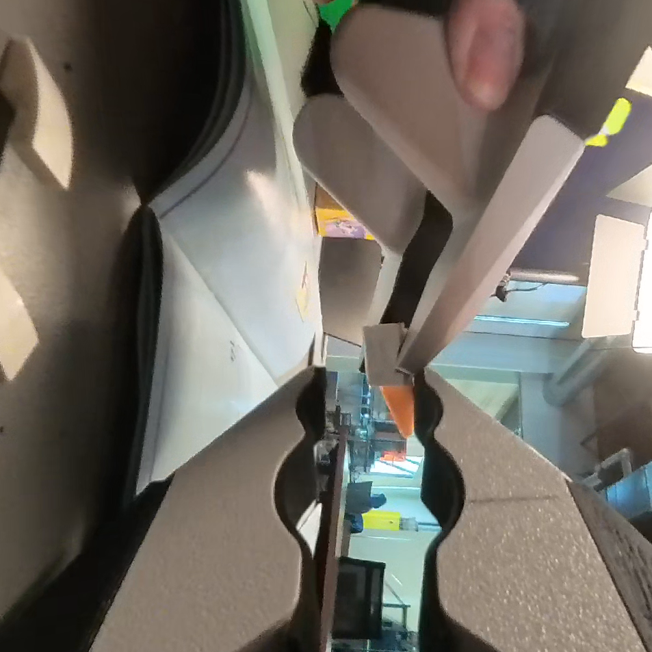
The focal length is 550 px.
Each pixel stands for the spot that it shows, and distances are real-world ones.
<question>How far is the spot at pixel [330, 510] to the spot at pixel [308, 30]?</question>
<answer>227.8 cm</answer>
<question>Please tell me whether the spot at pixel [174, 443] or the spot at pixel [330, 510] is farther from the camera.</question>
<answer>The spot at pixel [330, 510]</answer>
<question>When you look at this picture and think about how far things are from the camera, which would you say is nearer, the spot at pixel [284, 313] or the spot at pixel [40, 312]?</question>
<answer>The spot at pixel [40, 312]</answer>
<question>When you look at this picture and think about how far things are from the camera, which would you say is nearer, the spot at pixel [410, 154] or the spot at pixel [308, 30]?</question>
<answer>The spot at pixel [410, 154]</answer>
<question>Not the pixel distance, the real one: how far is the spot at pixel [40, 312] from the spot at pixel [263, 87]?</question>
<answer>10.7 cm</answer>
<question>What is the depth value of the spot at pixel [263, 87]?</question>
<answer>16.9 cm</answer>
<question>What is the true 3D distance from the spot at pixel [410, 154] to the spot at pixel [174, 443]?</question>
<answer>8.5 cm</answer>
